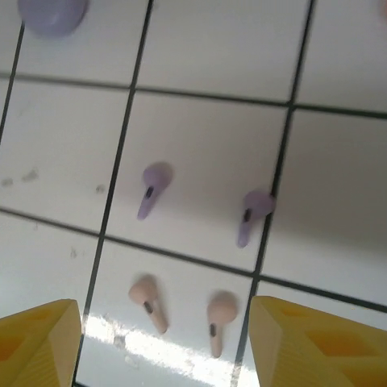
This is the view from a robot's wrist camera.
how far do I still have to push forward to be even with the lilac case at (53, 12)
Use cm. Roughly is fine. Roughly 18 cm
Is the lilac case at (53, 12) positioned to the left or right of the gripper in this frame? Left
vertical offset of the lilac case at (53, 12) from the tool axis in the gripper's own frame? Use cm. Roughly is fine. 9 cm up
